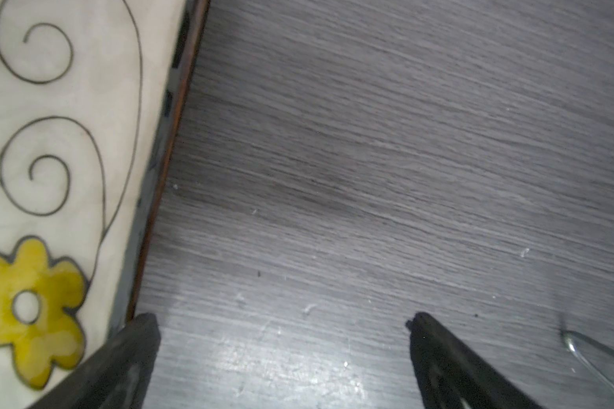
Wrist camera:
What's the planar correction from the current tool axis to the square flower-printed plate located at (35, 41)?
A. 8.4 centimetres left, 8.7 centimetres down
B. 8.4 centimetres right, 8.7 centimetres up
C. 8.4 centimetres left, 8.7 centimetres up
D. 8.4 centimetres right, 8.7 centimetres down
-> C
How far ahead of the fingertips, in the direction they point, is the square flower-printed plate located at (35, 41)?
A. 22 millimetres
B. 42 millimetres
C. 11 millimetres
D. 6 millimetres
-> B
